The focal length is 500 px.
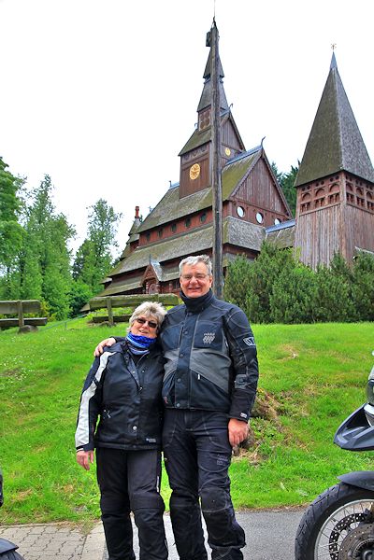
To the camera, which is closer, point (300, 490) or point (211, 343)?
point (211, 343)

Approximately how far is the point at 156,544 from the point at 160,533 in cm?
6

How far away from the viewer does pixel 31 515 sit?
15.0ft

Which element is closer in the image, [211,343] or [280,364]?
[211,343]

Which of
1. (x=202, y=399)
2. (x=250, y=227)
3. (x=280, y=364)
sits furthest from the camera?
(x=250, y=227)

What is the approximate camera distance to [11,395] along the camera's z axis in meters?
8.08

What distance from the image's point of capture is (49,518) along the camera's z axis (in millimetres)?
4512

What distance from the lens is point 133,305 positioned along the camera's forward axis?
1558 cm

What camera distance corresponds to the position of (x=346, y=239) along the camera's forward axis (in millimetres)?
24750

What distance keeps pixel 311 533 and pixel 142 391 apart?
1.27 metres

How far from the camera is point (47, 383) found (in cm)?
866

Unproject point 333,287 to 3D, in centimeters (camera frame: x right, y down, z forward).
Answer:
(471, 23, 1620)

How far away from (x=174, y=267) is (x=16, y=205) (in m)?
10.6

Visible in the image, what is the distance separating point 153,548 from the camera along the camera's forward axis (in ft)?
9.70

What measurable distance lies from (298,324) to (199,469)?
12.3 metres

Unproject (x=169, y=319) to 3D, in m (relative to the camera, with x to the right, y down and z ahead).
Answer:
(-0.12, 0.27, 3.45)

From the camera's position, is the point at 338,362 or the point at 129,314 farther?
the point at 129,314

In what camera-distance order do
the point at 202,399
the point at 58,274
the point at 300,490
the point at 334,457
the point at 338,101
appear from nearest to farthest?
the point at 202,399 → the point at 300,490 → the point at 334,457 → the point at 338,101 → the point at 58,274

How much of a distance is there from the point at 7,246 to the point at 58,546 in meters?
27.3

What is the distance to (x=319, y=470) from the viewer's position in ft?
18.6

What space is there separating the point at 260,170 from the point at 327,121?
7.92 metres

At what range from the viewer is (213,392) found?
3.11 metres

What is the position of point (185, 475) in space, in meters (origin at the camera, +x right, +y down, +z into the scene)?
(-0.01, 1.21, 3.10)
